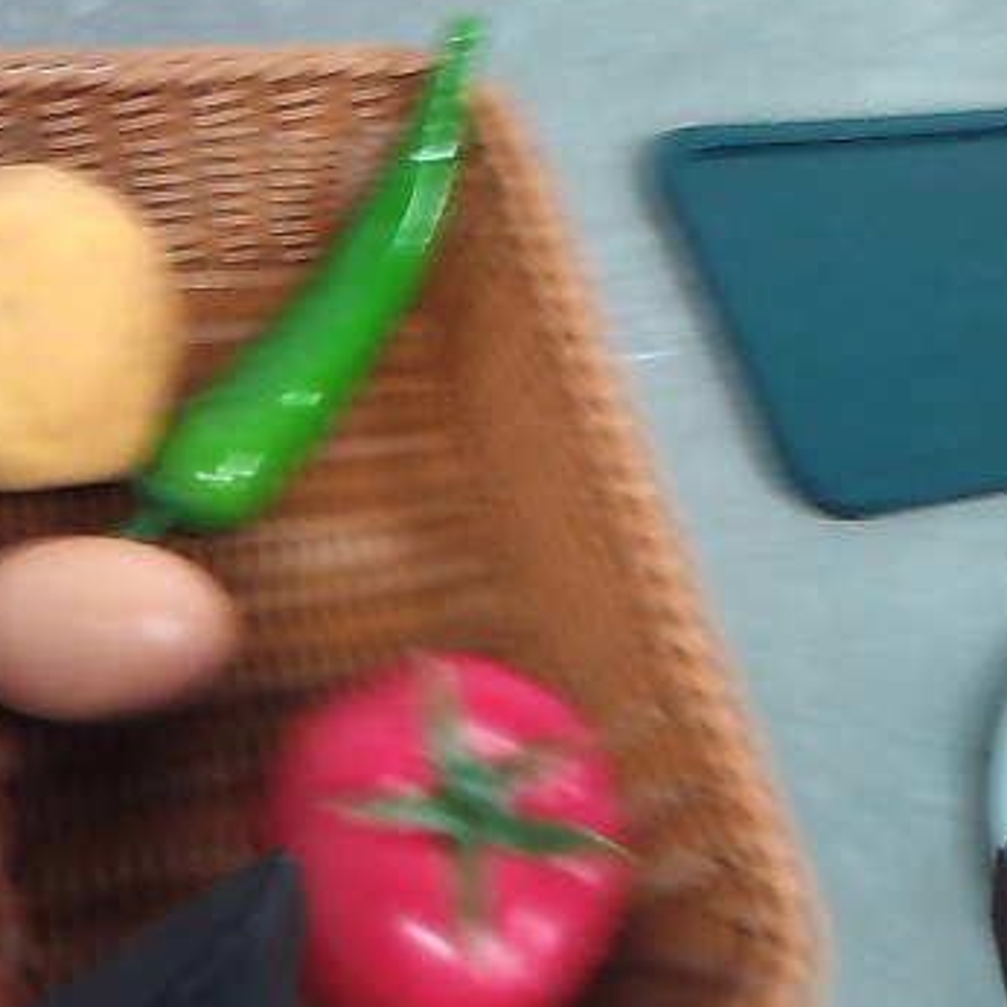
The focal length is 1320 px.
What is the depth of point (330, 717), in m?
0.28
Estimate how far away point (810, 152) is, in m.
0.50
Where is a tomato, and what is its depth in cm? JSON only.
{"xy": [440, 798], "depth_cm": 27.1}
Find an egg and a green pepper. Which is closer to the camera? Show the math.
Egg: at (65, 624), depth ≈ 29.7 cm
Green pepper: at (254, 426), depth ≈ 34.0 cm
Comparison: 29.7 < 34.0
Closer: egg
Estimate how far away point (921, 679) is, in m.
0.40
